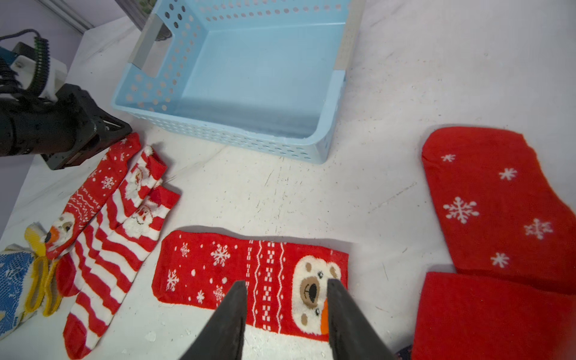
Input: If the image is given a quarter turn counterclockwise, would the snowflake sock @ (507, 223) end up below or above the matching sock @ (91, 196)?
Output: above
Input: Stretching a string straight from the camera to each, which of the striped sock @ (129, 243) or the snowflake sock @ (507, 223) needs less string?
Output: the snowflake sock
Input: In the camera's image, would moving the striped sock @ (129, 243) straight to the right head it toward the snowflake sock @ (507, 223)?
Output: yes
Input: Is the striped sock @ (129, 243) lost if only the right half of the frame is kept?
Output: yes
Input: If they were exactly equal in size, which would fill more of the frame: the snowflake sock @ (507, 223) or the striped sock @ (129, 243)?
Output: the snowflake sock
